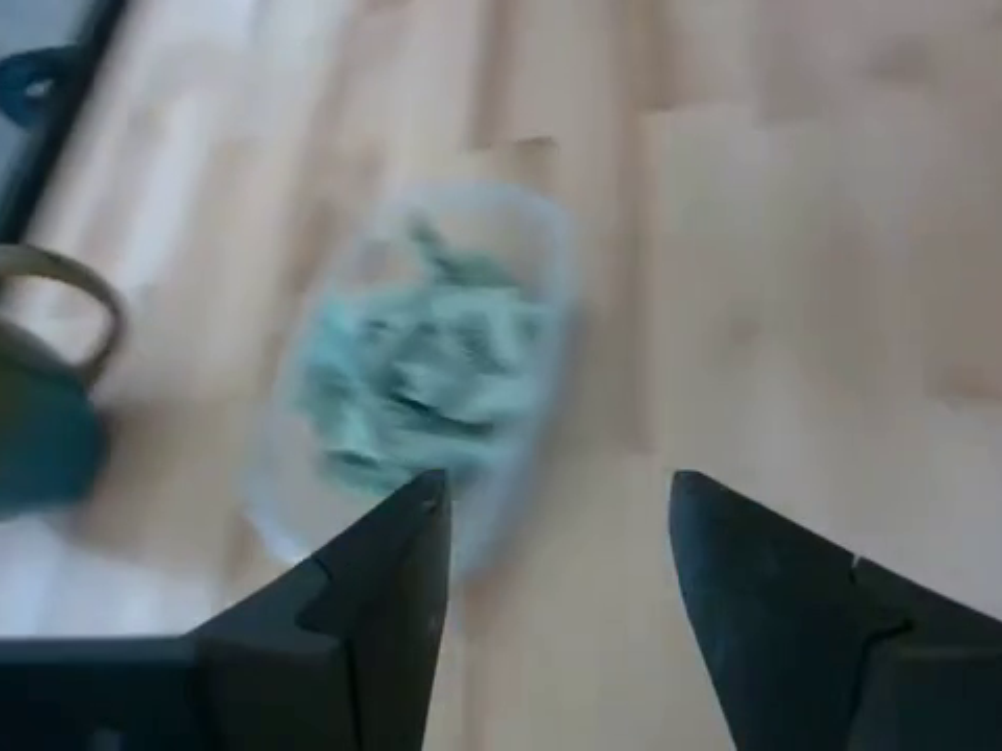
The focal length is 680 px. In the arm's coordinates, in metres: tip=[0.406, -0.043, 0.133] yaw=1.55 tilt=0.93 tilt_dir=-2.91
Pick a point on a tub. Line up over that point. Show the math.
Tub: at (433, 376)
Spot straight below the gripper: (662, 635)
Error right in the picture: about -0.060 m
Error up in the picture: about 0.078 m
Picture right, in the arm's axes = (cos(yaw), sin(yaw)) = (cos(1.55), sin(1.55)) = (0.021, 1.000)
Picture up, in the arm's axes = (-sin(yaw), cos(yaw)) = (-1.000, 0.021)
Move = error right * picture right + error up * picture up = -0.060 * (0.021, 1.000) + 0.078 * (-1.000, 0.021) = (-0.079, -0.058) m
Target = tip + move = (0.406, -0.043) + (-0.079, -0.058) = (0.327, -0.101) m
Distance to move = sqrt((-0.079)^2 + (-0.058)^2) = 0.098 m
Lined up before the move (within 0.02 m)? 0.098 >= 0.02, so no
